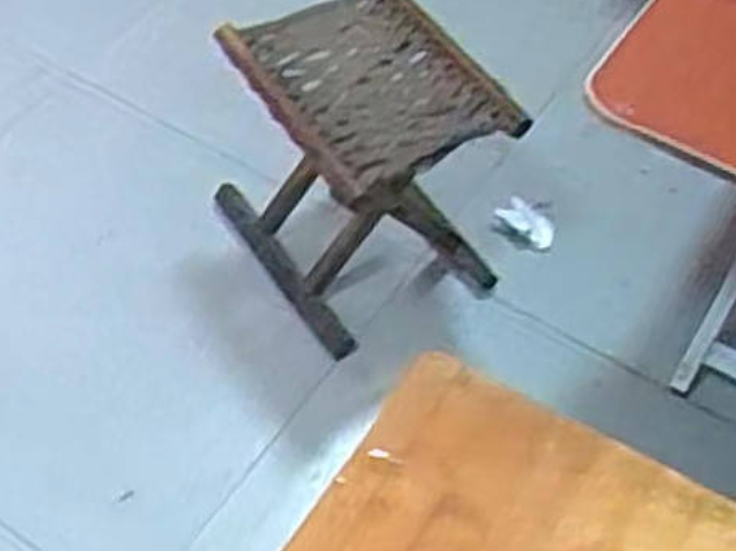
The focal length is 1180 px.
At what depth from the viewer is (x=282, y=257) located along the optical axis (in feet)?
4.926

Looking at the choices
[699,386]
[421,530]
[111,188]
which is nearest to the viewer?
[421,530]

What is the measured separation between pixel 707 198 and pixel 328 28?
520mm

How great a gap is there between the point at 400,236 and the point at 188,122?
1.180 ft

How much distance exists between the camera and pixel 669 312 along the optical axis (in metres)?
1.485

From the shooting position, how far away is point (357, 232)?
149.0cm

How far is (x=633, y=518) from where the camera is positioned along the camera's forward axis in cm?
47.8

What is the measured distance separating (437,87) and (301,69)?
6.10 inches

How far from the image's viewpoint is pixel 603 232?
1565mm

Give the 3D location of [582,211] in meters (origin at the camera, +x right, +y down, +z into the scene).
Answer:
(0.281, -0.085, 1.586)

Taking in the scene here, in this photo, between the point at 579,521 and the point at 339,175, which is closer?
the point at 579,521

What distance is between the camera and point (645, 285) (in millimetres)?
1529

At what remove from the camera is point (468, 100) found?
130.2 centimetres

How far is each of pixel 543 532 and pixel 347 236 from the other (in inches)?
40.99

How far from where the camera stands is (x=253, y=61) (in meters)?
1.310

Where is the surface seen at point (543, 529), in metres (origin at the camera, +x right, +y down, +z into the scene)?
(0.069, 0.100, 0.473)

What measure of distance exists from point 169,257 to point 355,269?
0.249 m

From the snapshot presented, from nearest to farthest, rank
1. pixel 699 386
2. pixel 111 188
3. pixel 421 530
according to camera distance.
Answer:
pixel 421 530 < pixel 699 386 < pixel 111 188

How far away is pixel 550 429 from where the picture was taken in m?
0.504

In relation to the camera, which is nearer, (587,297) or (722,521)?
(722,521)

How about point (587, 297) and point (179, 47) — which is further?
point (179, 47)

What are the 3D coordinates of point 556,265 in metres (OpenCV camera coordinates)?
(0.245, -0.013, 1.569)

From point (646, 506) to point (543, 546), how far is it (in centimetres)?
4.6
